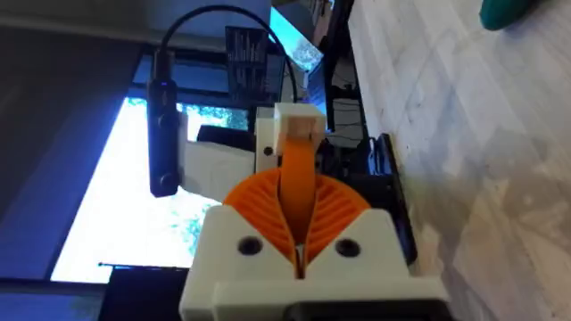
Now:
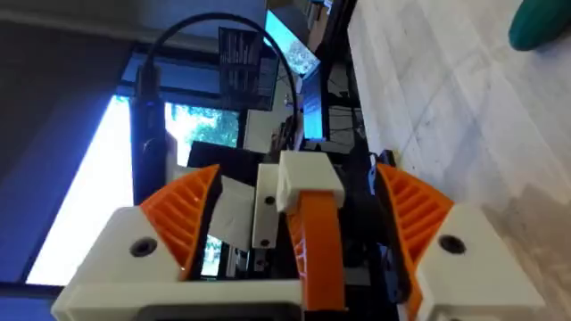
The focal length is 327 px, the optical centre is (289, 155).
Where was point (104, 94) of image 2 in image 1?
[117, 96]
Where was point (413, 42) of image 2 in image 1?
[405, 30]
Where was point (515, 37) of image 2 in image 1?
[484, 17]
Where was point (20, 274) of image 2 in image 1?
[45, 271]
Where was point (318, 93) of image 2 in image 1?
[322, 85]
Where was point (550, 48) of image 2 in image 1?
[517, 26]
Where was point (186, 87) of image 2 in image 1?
[196, 87]
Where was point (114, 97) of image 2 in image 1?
[126, 100]
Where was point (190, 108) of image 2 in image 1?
[200, 109]
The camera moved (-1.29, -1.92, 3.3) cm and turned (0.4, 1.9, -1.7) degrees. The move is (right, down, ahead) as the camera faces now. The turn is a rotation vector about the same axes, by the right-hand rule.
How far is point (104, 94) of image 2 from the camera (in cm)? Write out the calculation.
Same point in image 1: (117, 96)
Lens distortion: small
With the camera's turn undone = (117, 96) rotated by (-0.4, -1.9, 1.7) degrees = (105, 92)
Disparity in y = 92 - 94 = -2 px, too small to triangulate
Estimated depth ~ 288.7 cm
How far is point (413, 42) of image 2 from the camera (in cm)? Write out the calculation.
Same point in image 1: (405, 30)
Lens distortion: small
With the camera's turn undone = (405, 30) rotated by (-0.4, -1.9, 1.7) degrees = (396, 37)
Disparity in x = 396 - 413 = -17 px
Pixels from centre = 396 - 289 = 107 px
Depth = (focal length * move right - pixels from centre * move ahead) / disparity = (327 * (-1.29) - 107 * 3.3) / (-17) = (-421.83 - 353.1) / (-17) = -774.93 / (-17) = 45.6 cm
